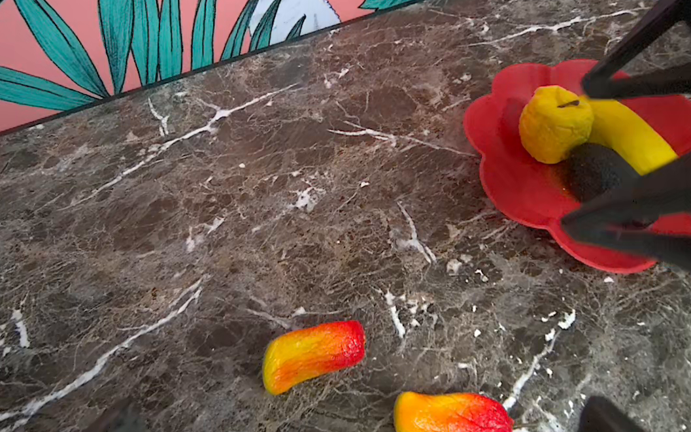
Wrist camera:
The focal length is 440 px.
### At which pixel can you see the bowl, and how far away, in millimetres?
503,191, 421 mm

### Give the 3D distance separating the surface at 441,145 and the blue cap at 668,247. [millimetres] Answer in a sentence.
I don't see a blue cap.

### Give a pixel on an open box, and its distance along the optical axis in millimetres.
This photo doesn't show any open box.

